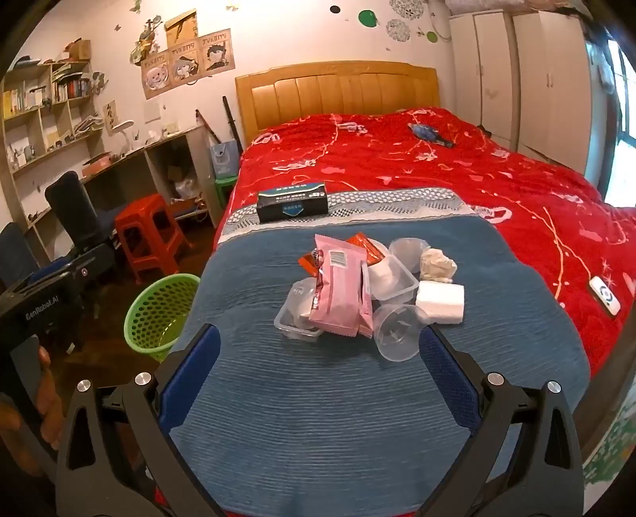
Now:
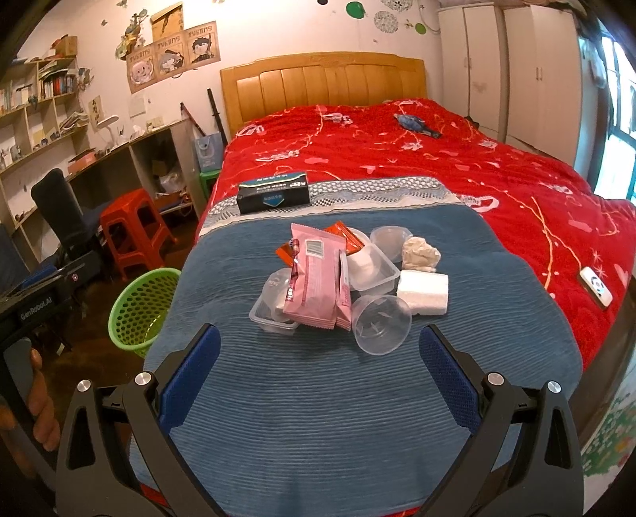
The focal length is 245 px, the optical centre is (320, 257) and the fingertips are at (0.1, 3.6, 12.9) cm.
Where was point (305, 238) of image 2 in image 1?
[329, 248]
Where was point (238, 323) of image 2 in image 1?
[261, 329]
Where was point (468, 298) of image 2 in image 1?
[483, 307]
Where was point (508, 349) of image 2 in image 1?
[520, 356]
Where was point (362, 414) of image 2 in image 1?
[382, 418]
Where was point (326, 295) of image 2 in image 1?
[349, 304]
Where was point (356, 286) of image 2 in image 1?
[377, 295]
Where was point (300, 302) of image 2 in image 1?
[325, 310]
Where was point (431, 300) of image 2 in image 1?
[448, 309]
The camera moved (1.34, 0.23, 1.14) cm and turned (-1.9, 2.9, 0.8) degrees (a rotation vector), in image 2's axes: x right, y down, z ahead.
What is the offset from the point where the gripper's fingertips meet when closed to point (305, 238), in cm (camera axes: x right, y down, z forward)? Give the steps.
Same point in image 1: (329, 248)
Lens distortion: small
With the camera's turn undone = (329, 248) rotated by (1.9, -2.9, -0.8) degrees = (316, 240)
Shift in x = 316 − 305 = 11 px
Pixels from centre = 316 − 320 = -4 px
Depth = (focal length × move right − pixels from centre × move ahead) / shift = (245 × 1.34 − (-4) × 1.14) / 11 = (328.3 − (-4.56)) / 11 = 332.86 / 11 = 30.3 cm
Right of the camera = (x − centre x) × depth / focal length = (305 − 320) × 30.3 / 245 = -1.9 cm
Down from the camera = (y − centre y) × depth / focal length = (238 − 257) × 30.3 / 245 = -2.3 cm
From the fingertips = (right, down, depth) − fingertips = (-1.9, -2.3, 30.3) − (0.1, 3.6, 12.9) = (-2.0, -5.9, 17.4) cm
Between the fingers? no
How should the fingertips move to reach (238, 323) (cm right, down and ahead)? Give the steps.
Same point in image 1: (261, 329)
Lens distortion: too large to triangulate
Estimated depth ≈ 29.6 cm
Right of the camera ≈ -10.6 cm
Down from the camera ≈ 8.6 cm
From the fingertips = (right, down, depth) − fingertips = (-10.6, 8.6, 29.6) − (0.1, 3.6, 12.9) = (-10.7, 5.0, 16.7) cm
Between the fingers? no
